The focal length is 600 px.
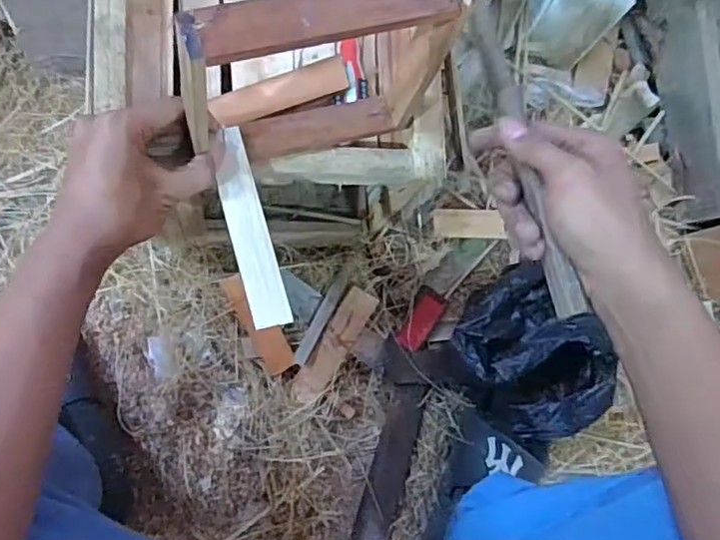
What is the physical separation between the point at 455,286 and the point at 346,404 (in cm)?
20.2

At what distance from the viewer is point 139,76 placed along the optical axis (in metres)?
0.504

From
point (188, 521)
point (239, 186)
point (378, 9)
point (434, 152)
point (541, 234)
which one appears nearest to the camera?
point (378, 9)

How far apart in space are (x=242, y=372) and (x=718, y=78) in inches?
27.40

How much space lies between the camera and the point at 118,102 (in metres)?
0.455

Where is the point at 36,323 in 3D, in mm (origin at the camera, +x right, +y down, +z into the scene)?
(-177, 29, 309)

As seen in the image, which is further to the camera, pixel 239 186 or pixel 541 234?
pixel 239 186

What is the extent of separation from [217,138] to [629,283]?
289 millimetres

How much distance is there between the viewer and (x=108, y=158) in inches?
14.75

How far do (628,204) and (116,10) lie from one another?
0.399 meters

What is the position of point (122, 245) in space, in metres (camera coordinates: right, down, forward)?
(-0.156, -0.016, 0.378)

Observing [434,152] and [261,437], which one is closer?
[434,152]

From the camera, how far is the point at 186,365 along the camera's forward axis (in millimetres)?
695

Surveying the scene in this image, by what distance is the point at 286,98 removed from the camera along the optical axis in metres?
0.492

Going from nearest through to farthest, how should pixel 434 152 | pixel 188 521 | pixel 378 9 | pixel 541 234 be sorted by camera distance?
pixel 378 9 < pixel 541 234 < pixel 434 152 < pixel 188 521

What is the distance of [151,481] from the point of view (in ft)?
2.214

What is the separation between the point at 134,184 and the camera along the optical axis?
14.98 inches

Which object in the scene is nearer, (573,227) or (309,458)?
(573,227)

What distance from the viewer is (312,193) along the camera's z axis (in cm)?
71.8

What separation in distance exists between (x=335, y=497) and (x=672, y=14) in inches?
30.62

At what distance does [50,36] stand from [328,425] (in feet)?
1.892

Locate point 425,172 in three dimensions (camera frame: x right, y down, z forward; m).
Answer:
(0.051, -0.078, 0.491)

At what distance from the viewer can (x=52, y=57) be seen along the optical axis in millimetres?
704
